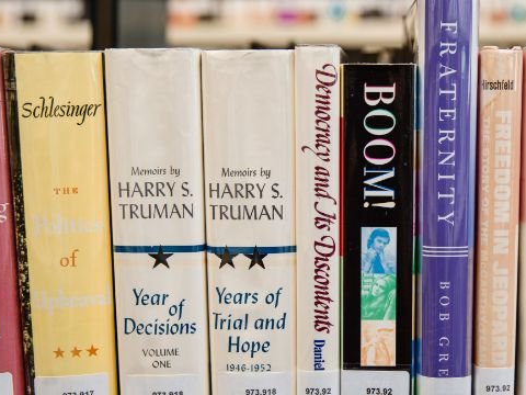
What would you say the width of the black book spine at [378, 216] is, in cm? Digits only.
4.7
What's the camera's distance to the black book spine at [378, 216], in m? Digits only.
0.635
